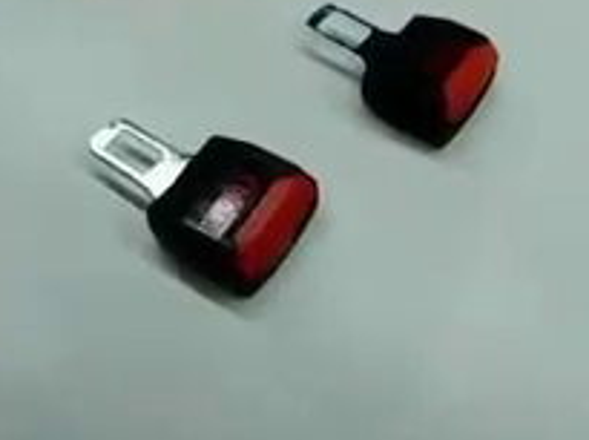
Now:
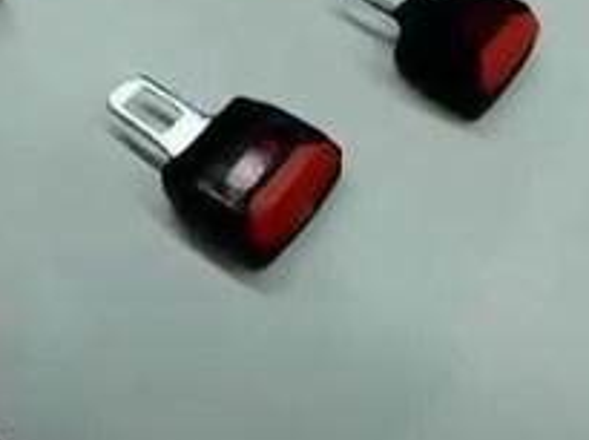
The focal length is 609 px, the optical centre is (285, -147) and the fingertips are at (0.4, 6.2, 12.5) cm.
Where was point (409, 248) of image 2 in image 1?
[385, 272]
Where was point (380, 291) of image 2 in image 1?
[358, 316]
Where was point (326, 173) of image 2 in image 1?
[303, 205]
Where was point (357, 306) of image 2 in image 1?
[337, 330]
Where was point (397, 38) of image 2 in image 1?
[363, 74]
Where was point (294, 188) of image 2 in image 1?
[274, 220]
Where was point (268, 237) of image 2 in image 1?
[253, 267]
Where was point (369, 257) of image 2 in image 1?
[346, 283]
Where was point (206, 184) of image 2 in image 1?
[191, 220]
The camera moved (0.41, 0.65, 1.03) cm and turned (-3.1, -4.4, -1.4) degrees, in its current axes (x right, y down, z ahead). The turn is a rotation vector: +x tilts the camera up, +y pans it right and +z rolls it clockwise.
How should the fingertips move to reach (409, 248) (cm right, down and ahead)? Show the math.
In image 1: (385, 272)
Lens distortion: too large to triangulate
Depth ≈ 17.5 cm
Right of the camera ≈ 4.3 cm
Down from the camera ≈ 13.7 cm
Offset = (right, down, depth) − fingertips = (4.3, 13.7, 17.5) − (0.4, 6.2, 12.5) = (3.9, 7.5, 5.0) cm
Would the fingertips close on that exact spot? no
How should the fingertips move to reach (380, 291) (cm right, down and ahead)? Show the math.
In image 1: (358, 316)
Lens distortion: too large to triangulate
Depth ≈ 16.2 cm
Right of the camera ≈ 3.2 cm
Down from the camera ≈ 14.6 cm
Offset = (right, down, depth) − fingertips = (3.2, 14.6, 16.2) − (0.4, 6.2, 12.5) = (2.8, 8.4, 3.7) cm
Would the fingertips close on that exact spot? no
